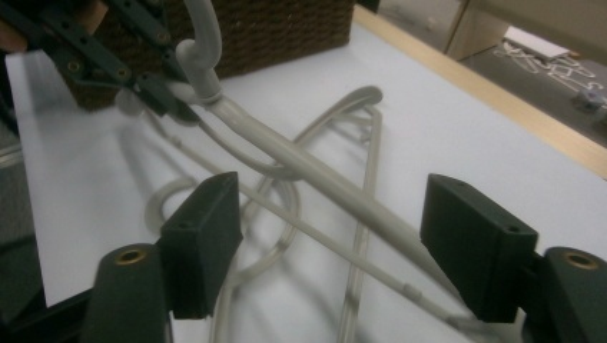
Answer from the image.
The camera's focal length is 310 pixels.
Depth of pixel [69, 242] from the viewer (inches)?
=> I'd say 9.6 inches.
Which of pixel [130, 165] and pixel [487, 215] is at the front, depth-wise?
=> Pixel [487, 215] sits closer.
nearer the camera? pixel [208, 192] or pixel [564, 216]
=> Pixel [208, 192] is nearer.
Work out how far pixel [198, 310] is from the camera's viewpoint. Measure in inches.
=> I'd estimate 2.7 inches.
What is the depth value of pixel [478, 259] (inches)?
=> It's roughly 2.9 inches from the lens.
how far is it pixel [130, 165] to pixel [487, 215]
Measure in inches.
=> They're about 12.1 inches apart.
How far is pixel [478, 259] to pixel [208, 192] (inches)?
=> Looks like 2.8 inches.
